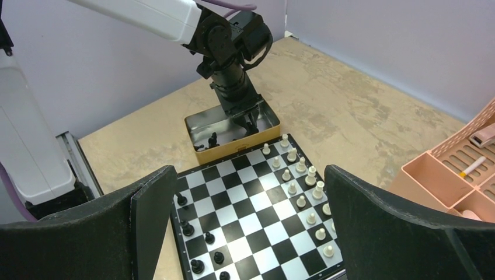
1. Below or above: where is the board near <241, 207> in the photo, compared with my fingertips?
Below.
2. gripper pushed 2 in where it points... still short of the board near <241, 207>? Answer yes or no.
Yes.
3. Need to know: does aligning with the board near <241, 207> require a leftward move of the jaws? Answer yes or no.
Yes.
